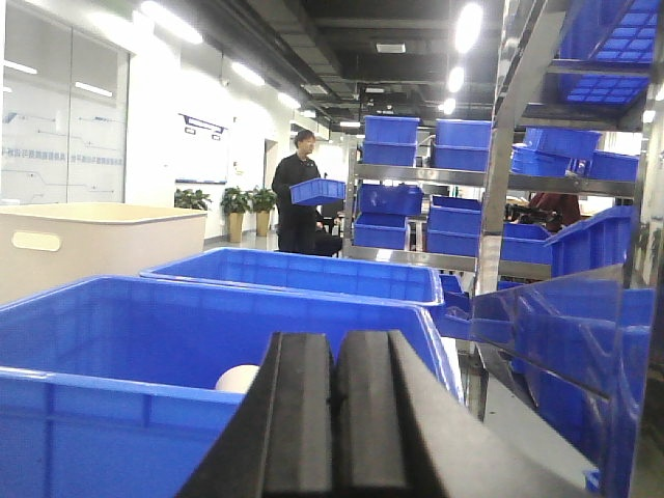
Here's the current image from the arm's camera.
Operator: How far is the point at x=438, y=351 from where the picture was taken, in centimeters?
Robot: About 48.4 cm.
Operator: If I'm looking through this camera, how far away is the point at x=176, y=435, in centimeters?
Robot: About 35.3 cm.
Operator: Would you say the point at x=194, y=447 lies more than 20 cm from where the camera is?
Robot: Yes.
